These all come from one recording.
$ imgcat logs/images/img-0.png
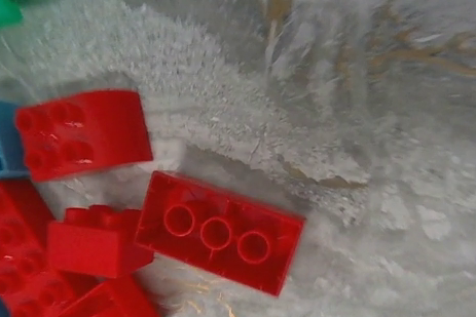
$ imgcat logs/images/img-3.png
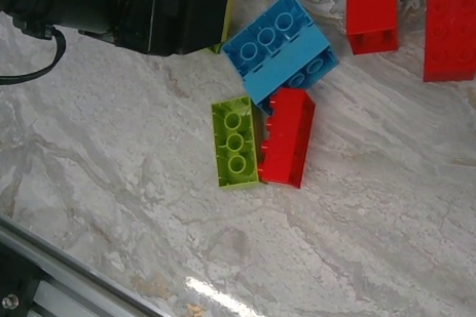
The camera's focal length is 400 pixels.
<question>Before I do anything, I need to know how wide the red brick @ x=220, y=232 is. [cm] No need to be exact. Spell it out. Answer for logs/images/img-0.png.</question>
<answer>Three centimetres.</answer>
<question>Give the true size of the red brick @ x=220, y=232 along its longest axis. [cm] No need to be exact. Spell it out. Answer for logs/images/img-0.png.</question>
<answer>Six centimetres.</answer>
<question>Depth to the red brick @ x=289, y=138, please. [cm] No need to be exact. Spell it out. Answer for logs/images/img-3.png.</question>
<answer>Twenty-seven centimetres.</answer>
